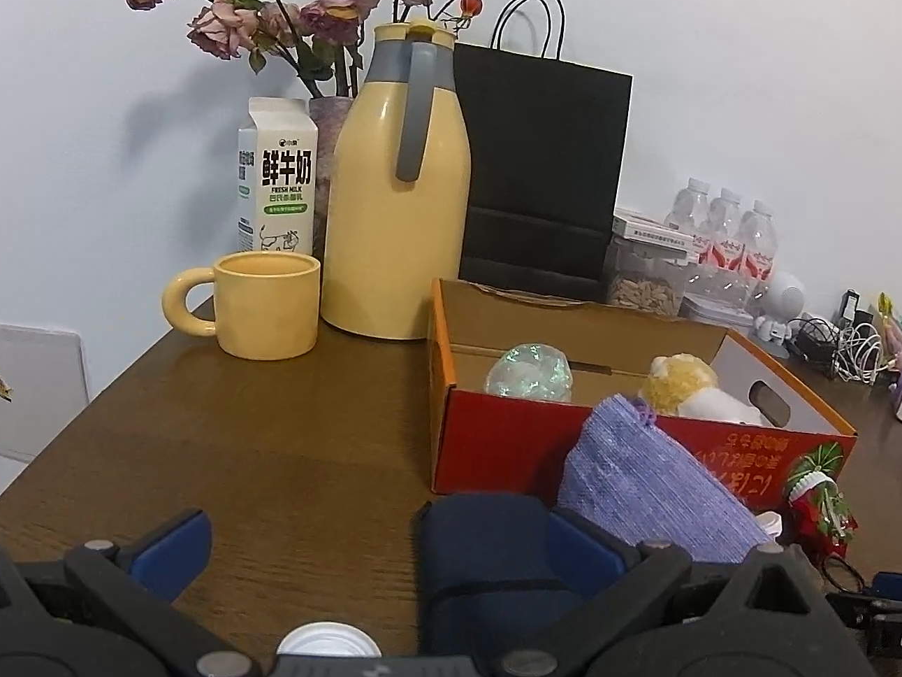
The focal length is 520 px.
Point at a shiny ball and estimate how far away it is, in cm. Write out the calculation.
Pixel: (528, 371)
Opposite edges: (493, 366), (572, 377)
Span in pixels = sqrt((572 - 493)^2 + (377 - 366)^2) = 80 px
Real span: about 5.6 cm
Depth = focal length * real span / span in pixels = 520 * 5.6 / 80 = 36.4 cm
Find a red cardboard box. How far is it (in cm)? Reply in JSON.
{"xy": [501, 434], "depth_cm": 27.8}
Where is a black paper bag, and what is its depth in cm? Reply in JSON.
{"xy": [542, 161], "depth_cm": 55.6}
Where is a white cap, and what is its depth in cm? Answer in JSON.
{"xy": [328, 641], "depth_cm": 18.6}
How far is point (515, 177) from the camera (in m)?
0.570
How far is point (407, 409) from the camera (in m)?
0.393
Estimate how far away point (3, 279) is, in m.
0.799
